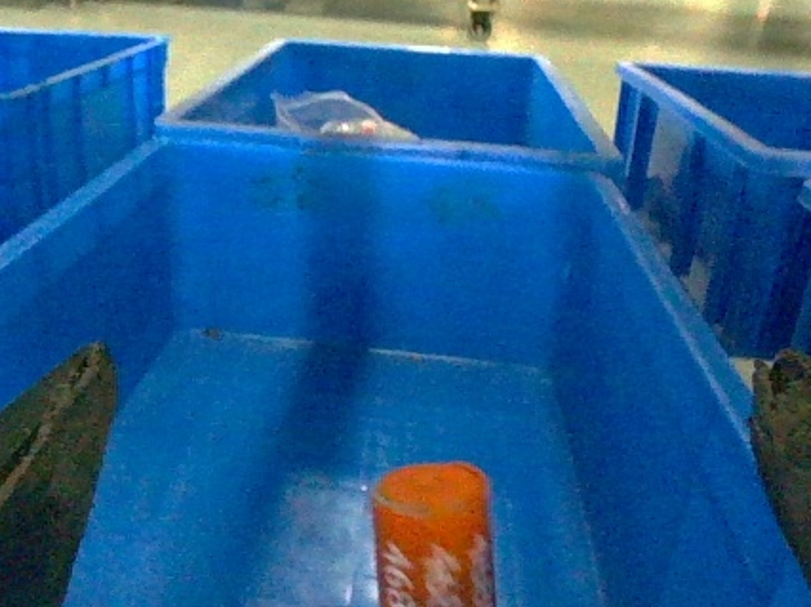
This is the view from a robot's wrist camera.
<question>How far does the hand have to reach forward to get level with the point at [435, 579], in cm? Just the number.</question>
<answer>7.2</answer>
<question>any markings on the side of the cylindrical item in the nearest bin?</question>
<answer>Yes, it has white lettering or characters on its side.</answer>
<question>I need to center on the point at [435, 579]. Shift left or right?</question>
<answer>right</answer>
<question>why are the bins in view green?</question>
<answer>They're not green, they're blue.</answer>
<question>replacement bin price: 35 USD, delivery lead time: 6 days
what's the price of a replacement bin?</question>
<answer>A replacement bin costs 35 USD.</answer>
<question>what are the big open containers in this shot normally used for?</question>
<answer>They're normally used for storing, sorting or carrying items.</answer>
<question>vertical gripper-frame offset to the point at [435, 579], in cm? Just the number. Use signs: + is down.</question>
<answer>13.5</answer>
